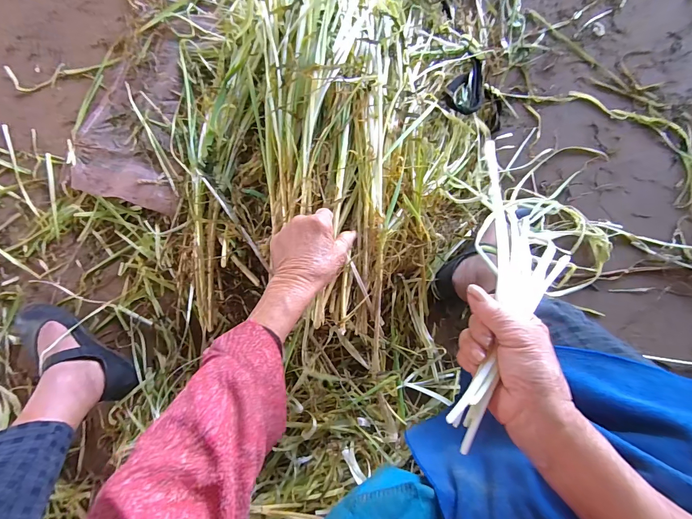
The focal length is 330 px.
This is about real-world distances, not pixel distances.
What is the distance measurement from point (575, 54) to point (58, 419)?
1072mm

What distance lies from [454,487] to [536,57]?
77.3 centimetres

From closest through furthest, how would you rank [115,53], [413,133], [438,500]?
[438,500] → [413,133] → [115,53]

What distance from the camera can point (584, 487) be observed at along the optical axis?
0.221m

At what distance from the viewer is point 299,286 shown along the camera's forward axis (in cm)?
33.3

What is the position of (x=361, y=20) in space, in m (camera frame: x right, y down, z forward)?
(0.022, -0.349, 0.486)

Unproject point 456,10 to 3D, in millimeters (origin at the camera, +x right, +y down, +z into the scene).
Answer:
(214, -483, 651)

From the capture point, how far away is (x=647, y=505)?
0.676ft

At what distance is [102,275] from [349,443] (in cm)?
51.1

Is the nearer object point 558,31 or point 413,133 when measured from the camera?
point 413,133

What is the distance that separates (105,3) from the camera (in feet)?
2.212

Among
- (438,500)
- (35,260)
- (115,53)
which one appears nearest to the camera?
(438,500)

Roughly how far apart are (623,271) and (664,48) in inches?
18.88

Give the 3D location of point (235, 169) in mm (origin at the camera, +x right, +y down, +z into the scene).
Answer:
(-164, -133, 491)

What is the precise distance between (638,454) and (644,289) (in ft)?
1.502

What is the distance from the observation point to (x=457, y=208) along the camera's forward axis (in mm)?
607

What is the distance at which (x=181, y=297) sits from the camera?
0.576 meters

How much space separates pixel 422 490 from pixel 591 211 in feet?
1.840

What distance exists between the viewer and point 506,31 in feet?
2.220

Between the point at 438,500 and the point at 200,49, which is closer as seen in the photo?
the point at 438,500

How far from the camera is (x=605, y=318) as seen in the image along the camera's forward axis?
23.45 inches

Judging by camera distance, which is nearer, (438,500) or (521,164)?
(438,500)

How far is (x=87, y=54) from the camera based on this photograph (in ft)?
2.135
